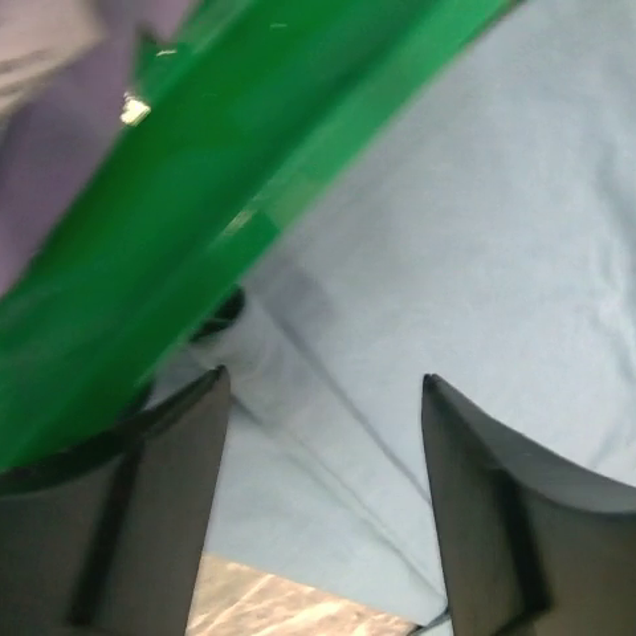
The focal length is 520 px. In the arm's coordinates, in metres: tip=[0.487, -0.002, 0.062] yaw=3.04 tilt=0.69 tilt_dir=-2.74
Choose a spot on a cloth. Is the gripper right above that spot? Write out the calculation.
Cloth: pixel (501, 251)
Spot straight below the gripper: (252, 313)
Offset right in the picture ≈ 0.127 m
Offset up in the picture ≈ -0.008 m, ignoring height (the point only appears above the landing spot because of the viewpoint)
Picture right, in the arm's axes = (cos(yaw), sin(yaw)) = (cos(3.04), sin(3.04)) = (-0.995, 0.101)
Picture up, in the arm's axes = (-sin(yaw), cos(yaw)) = (-0.101, -0.995)
Move = offset right · picture right + offset up · picture up = 0.127 · (-0.995, 0.101) + (-0.008) · (-0.101, -0.995) = (-0.126, 0.021) m
Goal = tip + move = (0.487, -0.002) + (-0.126, 0.021) = (0.361, 0.019) m
Distance to move = √((-0.126)² + 0.021²) = 0.128 m
Lined up (within 0.02 m)? 0.128 ≥ 0.02, so no
